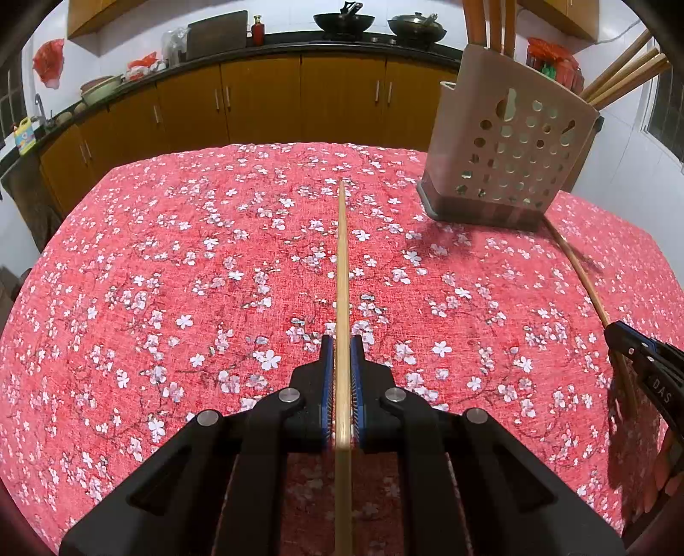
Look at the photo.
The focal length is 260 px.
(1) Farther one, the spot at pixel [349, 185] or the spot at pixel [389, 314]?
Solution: the spot at pixel [349, 185]
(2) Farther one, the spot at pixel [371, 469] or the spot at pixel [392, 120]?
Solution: the spot at pixel [392, 120]
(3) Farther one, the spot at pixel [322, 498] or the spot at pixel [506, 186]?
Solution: the spot at pixel [506, 186]
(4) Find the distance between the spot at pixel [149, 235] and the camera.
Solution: 0.179 meters
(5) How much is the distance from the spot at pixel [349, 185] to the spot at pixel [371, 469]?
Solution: 0.215 meters
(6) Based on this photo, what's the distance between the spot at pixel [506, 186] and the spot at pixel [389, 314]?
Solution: 0.148 meters
